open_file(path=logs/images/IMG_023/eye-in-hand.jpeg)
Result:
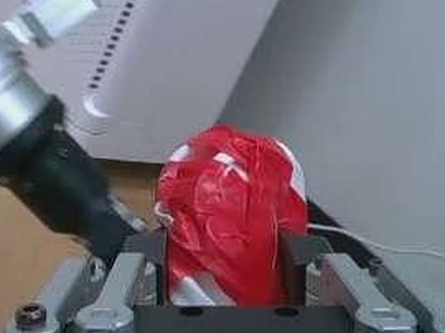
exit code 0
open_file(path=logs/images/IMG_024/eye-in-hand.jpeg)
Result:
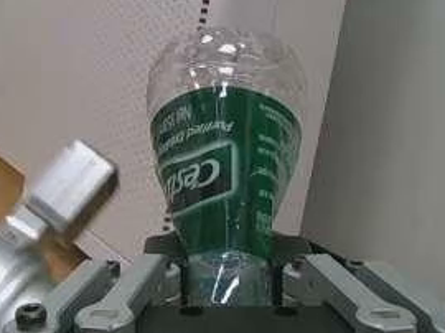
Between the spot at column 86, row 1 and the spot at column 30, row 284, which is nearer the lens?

The spot at column 30, row 284.

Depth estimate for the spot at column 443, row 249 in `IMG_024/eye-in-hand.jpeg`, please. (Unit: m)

Approx. 1.232 m.

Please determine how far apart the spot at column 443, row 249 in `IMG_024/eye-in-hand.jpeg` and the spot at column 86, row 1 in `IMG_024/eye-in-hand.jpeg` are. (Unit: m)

Approx. 0.815 m.

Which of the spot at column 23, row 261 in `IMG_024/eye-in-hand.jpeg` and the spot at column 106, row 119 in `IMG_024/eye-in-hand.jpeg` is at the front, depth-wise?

The spot at column 23, row 261 in `IMG_024/eye-in-hand.jpeg`.

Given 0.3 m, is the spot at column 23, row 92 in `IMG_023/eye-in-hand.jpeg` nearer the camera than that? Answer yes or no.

No.

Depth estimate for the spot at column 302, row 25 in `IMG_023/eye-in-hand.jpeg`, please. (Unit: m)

Approx. 1.385 m.

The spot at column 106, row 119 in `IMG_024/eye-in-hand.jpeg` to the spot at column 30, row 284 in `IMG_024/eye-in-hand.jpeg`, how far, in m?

Approx. 0.881 m.

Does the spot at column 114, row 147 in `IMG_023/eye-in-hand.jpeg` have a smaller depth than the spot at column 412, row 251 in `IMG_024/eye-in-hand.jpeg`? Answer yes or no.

Yes.

